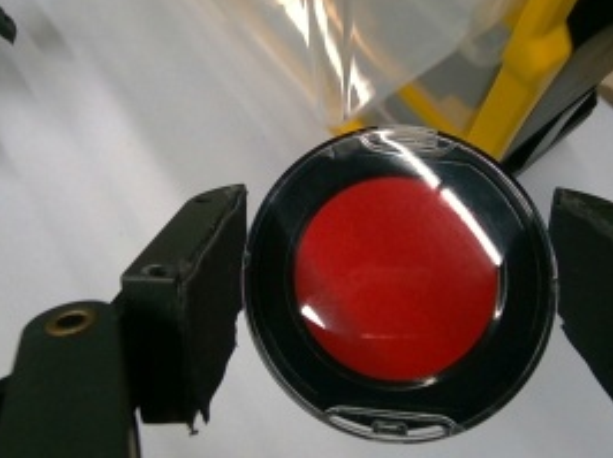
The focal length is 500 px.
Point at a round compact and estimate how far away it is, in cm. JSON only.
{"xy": [399, 272], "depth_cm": 8.2}
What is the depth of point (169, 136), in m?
0.391
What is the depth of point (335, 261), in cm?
8.3
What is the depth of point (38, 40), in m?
0.426
